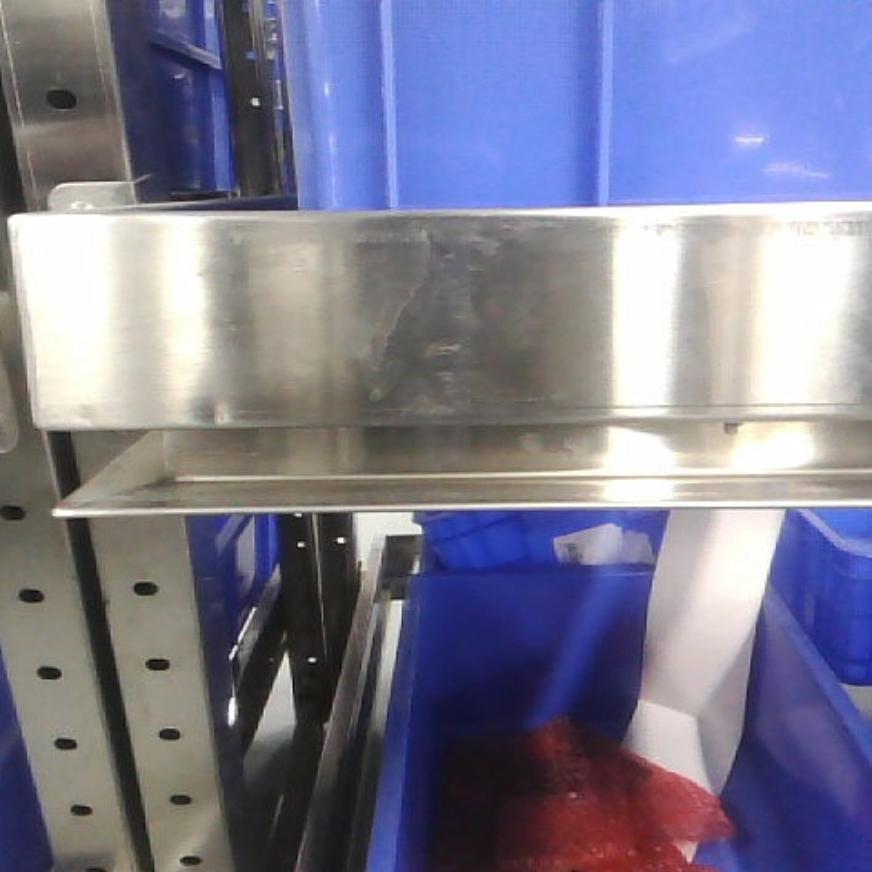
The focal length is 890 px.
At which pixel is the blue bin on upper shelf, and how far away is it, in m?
(402, 104), 0.283 m
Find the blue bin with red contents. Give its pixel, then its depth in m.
(462, 653), 0.920 m
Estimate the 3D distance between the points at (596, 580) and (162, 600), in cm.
51.4
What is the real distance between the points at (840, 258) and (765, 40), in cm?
7.2
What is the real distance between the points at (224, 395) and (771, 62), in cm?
20.3
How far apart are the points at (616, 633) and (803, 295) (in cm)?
67.4
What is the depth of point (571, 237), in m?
0.279
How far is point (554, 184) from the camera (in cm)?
28.8
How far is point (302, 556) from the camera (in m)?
1.261
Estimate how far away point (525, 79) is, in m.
0.281
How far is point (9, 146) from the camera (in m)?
0.396
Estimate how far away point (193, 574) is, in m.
0.478
